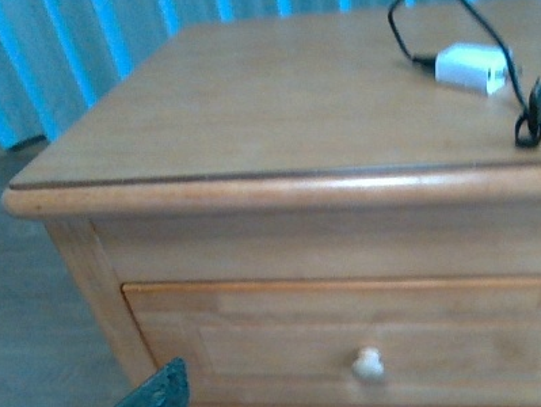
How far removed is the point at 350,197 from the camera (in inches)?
13.48

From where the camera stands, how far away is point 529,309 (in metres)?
0.367

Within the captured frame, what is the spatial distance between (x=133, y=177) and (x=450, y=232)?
217 millimetres

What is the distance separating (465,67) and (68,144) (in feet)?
1.077

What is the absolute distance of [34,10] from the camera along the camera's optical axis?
1.484 metres

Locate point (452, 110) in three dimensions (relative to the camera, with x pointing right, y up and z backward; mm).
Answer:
(135, 69, -395)

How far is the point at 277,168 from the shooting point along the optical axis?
35.5 centimetres

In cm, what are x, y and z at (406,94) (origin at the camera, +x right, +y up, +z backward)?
(11.2, 9.0, -44.3)

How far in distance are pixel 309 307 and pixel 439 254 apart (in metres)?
0.107

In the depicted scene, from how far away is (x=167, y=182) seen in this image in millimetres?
375

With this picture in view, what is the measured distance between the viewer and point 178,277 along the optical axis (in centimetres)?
42.3

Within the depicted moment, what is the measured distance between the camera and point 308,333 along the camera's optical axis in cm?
41.9

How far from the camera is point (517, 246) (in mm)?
343

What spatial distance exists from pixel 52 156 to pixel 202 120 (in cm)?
11.9

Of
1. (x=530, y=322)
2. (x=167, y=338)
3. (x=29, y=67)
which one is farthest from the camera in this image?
(x=29, y=67)

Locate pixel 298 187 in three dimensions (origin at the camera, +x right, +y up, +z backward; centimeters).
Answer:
(1.9, 1.0, -34.7)

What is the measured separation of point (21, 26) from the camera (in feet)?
4.987

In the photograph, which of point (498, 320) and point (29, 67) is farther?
point (29, 67)

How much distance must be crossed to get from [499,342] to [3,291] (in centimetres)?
105.9

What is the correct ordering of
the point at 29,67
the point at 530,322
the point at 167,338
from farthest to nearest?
the point at 29,67 > the point at 167,338 > the point at 530,322

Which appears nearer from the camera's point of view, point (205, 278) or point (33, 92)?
point (205, 278)

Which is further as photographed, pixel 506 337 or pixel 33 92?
pixel 33 92

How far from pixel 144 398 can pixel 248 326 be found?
1.144 ft
